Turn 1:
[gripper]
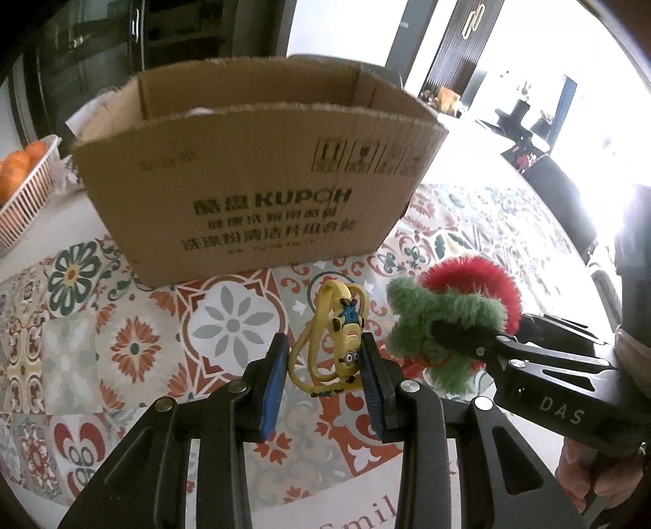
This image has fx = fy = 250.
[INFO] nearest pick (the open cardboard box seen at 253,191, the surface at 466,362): The surface at 466,362.
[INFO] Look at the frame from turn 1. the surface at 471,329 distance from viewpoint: 10.8 centimeters.
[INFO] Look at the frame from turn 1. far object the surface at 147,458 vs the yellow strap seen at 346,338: The yellow strap seen at 346,338.
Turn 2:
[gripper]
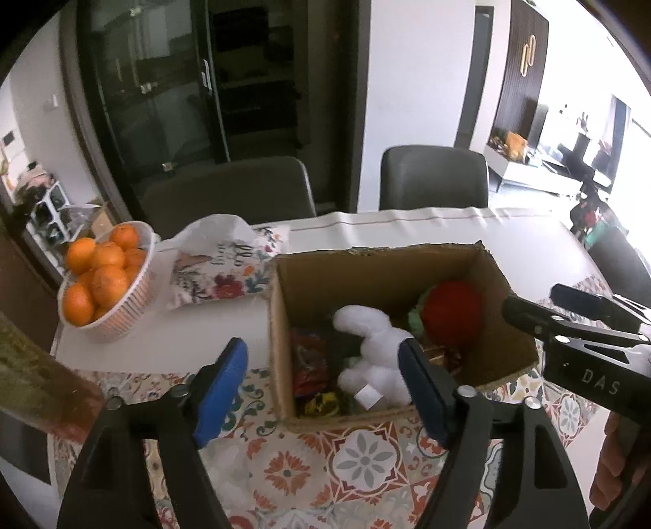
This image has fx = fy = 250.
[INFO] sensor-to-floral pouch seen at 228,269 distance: 34.7 centimeters.
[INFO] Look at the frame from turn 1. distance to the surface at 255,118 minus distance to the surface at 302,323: -10.8 centimeters.
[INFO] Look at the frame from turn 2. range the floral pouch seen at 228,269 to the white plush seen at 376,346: 23.9 centimeters.
